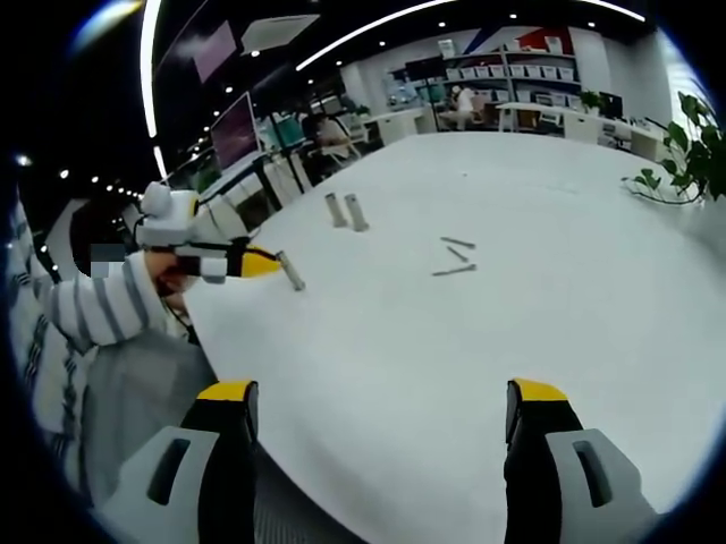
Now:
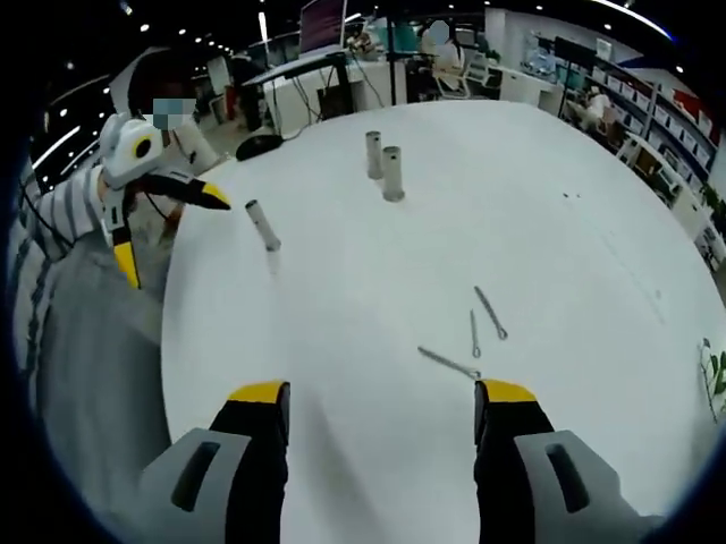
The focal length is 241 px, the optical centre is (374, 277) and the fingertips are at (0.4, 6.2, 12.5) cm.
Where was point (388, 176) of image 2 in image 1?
[353, 216]
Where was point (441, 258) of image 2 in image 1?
[413, 239]
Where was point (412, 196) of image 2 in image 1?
[375, 223]
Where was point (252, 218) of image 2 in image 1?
[282, 264]
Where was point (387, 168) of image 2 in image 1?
[351, 211]
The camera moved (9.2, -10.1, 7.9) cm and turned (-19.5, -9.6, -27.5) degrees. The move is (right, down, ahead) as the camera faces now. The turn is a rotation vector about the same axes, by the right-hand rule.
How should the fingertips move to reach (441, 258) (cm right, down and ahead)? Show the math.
In image 1: (413, 239)
Lens distortion: small
Without the rotation = (413, 239) rotated by (19.5, 9.6, 27.5) degrees = (498, 183)
Shift in y = 183 - 258 = -75 px
Pixels from centre = 183 - 277 = -94 px
Depth = (focal length · move down - pixels from centre · move ahead) / shift = (241 · (-10.1) - (-94) · 7.9) / (-75) = (-2434.1 - (-742.6)) / (-75) = -1691.5 / (-75) = 22.6 cm
Right of the camera ≈ 6.5 cm
Down from the camera ≈ -1.8 cm
Offset = (right, down, depth) - fingertips = (6.5, -1.8, 22.6) - (0.4, 6.2, 12.5) = (6.1, -8.0, 10.1) cm
Is that point where the fingertips would close? no
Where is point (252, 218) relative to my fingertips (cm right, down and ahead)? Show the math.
In image 1: (282, 264)
Lens distortion: too large to triangulate
Depth by eye ≈ 20.9 cm
Right of the camera ≈ -11.9 cm
Down from the camera ≈ -5.9 cm
Offset = (right, down, depth) - fingertips = (-11.9, -5.9, 20.9) - (0.4, 6.2, 12.5) = (-12.3, -12.1, 8.4) cm
Is that point where the fingertips would close? no
